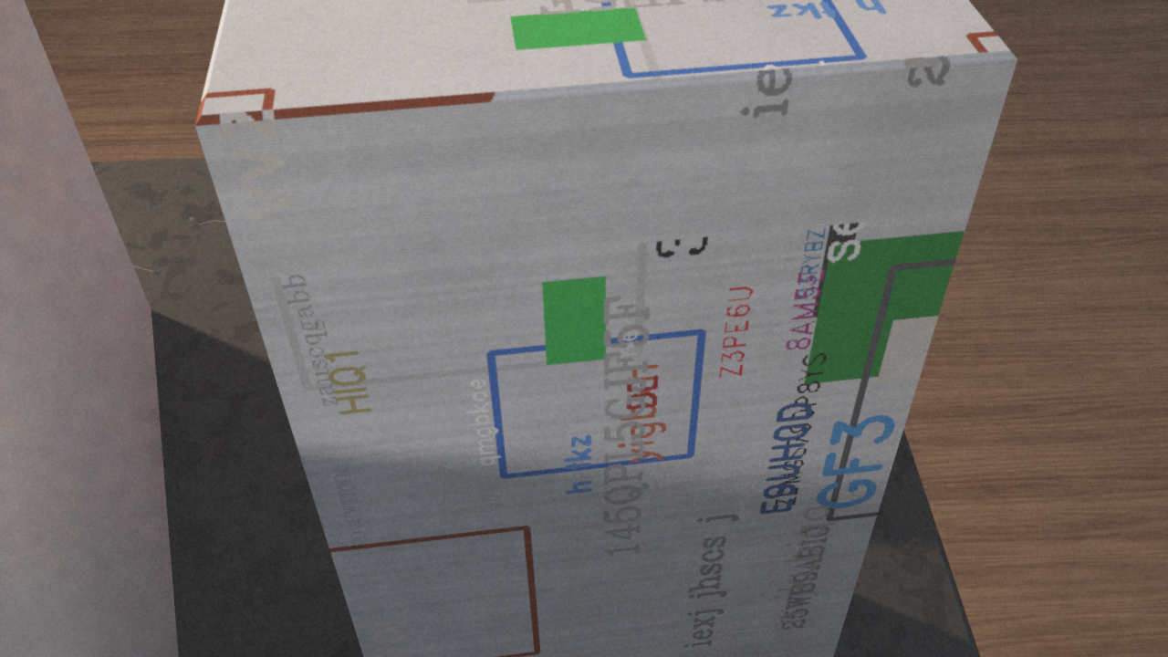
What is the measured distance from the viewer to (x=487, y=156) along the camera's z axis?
0.12 m

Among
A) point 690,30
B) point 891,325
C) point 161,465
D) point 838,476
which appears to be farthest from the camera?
point 161,465

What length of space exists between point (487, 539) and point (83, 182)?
17.3 cm

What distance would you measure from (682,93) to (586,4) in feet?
0.07

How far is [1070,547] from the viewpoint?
1.16 meters

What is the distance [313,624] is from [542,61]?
0.18 m

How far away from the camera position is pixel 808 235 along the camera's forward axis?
14.0 cm

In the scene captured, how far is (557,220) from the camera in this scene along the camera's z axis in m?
0.13

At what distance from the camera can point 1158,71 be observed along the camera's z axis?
73.28 inches

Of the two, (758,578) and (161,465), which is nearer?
(758,578)

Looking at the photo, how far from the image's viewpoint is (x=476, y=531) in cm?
17.6

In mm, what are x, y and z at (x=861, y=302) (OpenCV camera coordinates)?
(40, -4, 150)

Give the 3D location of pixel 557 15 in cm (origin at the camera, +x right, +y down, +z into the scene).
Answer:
(-0.3, -3.9, 13.2)

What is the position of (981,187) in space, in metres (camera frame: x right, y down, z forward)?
(0.614, -0.218, 1.625)

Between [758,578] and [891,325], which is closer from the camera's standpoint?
[891,325]

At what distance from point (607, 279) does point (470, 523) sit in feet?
0.18

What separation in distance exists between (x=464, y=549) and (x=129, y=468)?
0.365 ft

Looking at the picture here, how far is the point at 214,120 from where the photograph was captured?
11.7cm

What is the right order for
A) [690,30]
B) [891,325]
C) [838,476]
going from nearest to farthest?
1. [690,30]
2. [891,325]
3. [838,476]

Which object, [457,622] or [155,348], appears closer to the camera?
[457,622]

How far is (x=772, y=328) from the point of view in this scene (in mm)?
151

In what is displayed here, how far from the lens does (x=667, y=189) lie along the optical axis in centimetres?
13.1

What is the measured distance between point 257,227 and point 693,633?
12.6 cm
